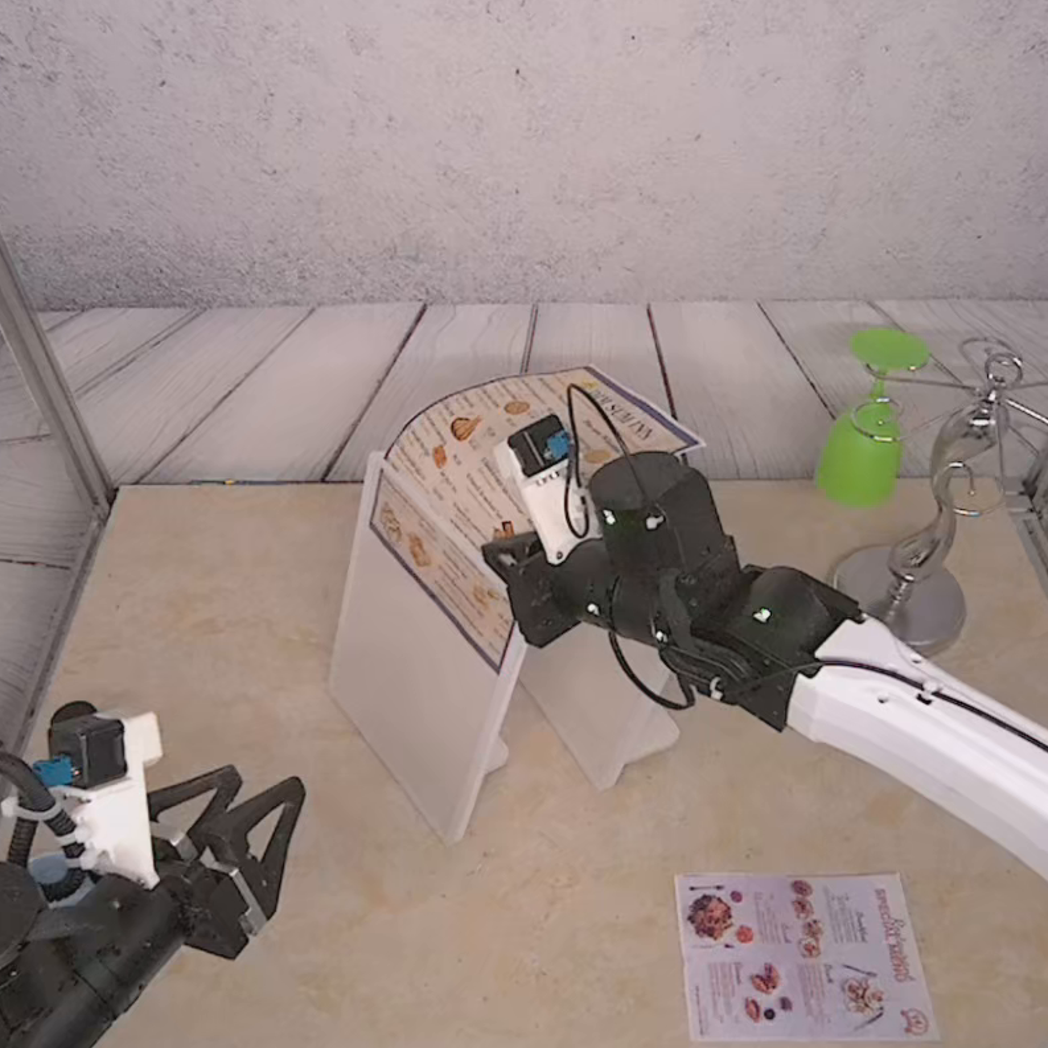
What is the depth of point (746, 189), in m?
0.983
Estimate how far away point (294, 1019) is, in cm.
83.9
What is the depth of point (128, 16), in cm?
86.3
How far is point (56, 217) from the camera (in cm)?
99.9
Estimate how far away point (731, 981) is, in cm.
85.1
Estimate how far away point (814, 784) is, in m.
0.982
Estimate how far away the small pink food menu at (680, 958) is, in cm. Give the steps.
Edge pixels: (672, 875), (687, 1042)
True size ≈ 13.9 cm
Size in pixels = √((687 − 672)² + (1042 − 875)²) = 168 px
Focal length ≈ 1000 px
Depth = focal length × true size ÷ size in pixels = 1000 × 13.9 ÷ 168 = 82.7 cm
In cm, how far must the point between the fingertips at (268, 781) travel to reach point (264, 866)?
6.1
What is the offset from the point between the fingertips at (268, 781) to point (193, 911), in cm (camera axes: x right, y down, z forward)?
-1.7, 4.8, -9.2
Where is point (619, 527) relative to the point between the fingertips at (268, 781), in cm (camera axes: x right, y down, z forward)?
21.3, -15.6, -4.5
